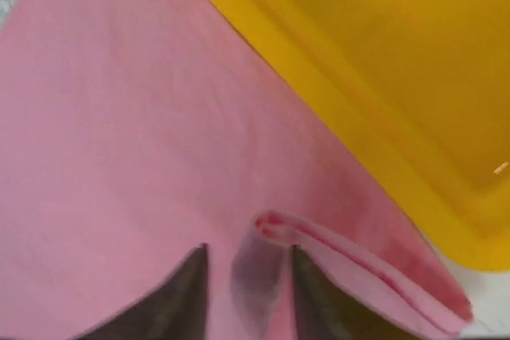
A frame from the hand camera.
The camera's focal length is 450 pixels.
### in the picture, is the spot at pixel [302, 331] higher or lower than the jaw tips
In the picture, the spot at pixel [302, 331] appears lower than the jaw tips.

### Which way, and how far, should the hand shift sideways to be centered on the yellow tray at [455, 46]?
Probably 8.9 centimetres right.

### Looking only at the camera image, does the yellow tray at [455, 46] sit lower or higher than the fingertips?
In the camera image, the yellow tray at [455, 46] appears higher than the fingertips.

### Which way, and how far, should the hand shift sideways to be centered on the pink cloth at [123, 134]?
Probably 7.9 centimetres left.

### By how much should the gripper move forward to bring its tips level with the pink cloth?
About 12.9 centimetres along the axis.

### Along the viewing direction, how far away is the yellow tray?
Approximately 19.3 centimetres.

